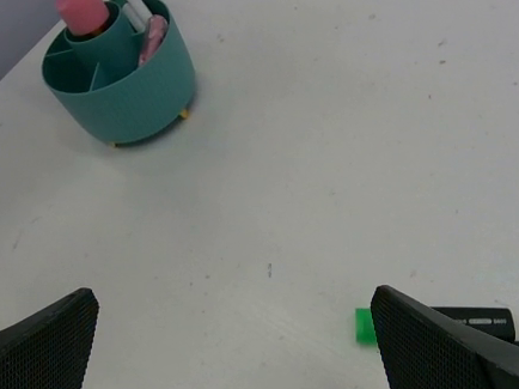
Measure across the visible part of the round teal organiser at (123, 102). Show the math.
Real span ~ 10.7 cm
Opposite edges: (100, 35), (159, 130)
Span in the image = sqrt((159 - 100)**2 + (130 - 35)**2) = 112 px
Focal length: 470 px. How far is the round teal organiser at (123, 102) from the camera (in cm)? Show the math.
Distance = focal length * real span / span in the image = 470 * 10.7 / 112 = 44.9 cm
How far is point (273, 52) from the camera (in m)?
0.540
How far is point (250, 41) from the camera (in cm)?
56.3
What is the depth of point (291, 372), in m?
0.350
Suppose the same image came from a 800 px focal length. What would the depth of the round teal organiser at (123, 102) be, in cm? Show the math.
Distance = focal length * real span / span in the image = 800 * 10.7 / 112 = 76.4 cm
